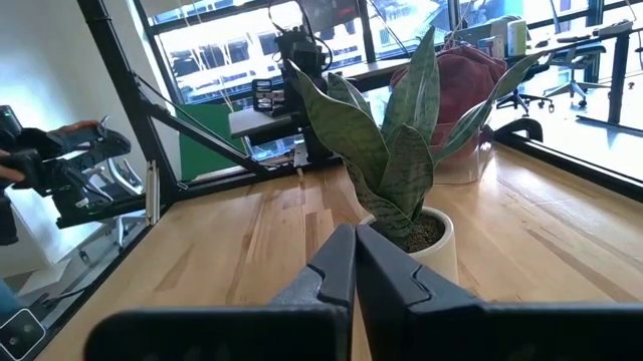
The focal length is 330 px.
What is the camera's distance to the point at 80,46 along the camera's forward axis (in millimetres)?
2951

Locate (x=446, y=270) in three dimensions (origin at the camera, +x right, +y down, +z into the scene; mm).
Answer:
(105, 78, 286)

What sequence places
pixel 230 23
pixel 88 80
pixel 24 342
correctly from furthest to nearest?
pixel 230 23 > pixel 88 80 > pixel 24 342

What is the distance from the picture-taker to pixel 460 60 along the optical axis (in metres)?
0.591

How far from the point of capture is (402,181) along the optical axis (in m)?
0.258

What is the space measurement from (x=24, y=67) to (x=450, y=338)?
3.657 meters

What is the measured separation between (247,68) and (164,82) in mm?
944

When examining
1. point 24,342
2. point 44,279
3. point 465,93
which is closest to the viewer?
point 24,342

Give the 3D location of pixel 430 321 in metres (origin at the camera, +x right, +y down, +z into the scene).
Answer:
(0.016, 0.022, 0.051)

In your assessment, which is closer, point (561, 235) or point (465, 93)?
point (561, 235)

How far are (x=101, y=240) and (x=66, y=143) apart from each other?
303.2cm

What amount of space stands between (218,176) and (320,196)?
0.346 meters

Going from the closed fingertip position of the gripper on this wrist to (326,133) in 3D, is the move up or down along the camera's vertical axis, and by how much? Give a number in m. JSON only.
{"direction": "up", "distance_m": 0.055}

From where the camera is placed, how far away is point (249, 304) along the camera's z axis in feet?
1.225

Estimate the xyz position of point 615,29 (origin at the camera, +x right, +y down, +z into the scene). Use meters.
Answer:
(2.063, -1.095, 2.311)

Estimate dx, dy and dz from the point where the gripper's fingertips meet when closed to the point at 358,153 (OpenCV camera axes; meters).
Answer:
(0.014, -0.041, 0.147)

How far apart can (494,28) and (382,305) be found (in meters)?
2.896

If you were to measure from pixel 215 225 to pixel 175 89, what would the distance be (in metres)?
3.705

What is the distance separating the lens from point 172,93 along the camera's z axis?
3.758 metres

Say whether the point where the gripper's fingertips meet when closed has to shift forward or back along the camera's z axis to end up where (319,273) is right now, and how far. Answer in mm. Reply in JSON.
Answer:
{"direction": "back", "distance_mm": 39}

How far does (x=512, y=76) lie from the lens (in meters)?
0.218

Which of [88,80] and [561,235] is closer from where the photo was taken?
[561,235]

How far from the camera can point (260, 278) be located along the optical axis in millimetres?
417

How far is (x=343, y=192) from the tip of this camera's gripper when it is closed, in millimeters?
507

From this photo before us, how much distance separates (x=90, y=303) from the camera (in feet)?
1.472

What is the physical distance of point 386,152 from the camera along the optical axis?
0.251 meters
